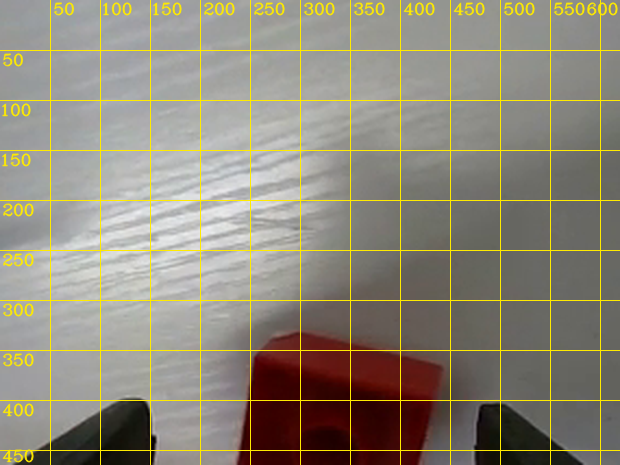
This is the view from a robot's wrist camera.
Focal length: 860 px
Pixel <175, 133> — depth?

Around 16.6 cm.

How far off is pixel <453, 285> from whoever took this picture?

Around 15.7 cm.

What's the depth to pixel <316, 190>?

Around 16.1 cm.

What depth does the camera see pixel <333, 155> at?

Around 15.9 cm.

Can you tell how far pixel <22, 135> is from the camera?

Around 17.4 cm.

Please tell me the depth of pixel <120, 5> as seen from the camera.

Around 16.5 cm.

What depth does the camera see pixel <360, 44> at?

Around 15.5 cm.

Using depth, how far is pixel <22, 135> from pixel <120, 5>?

Around 3.3 cm.

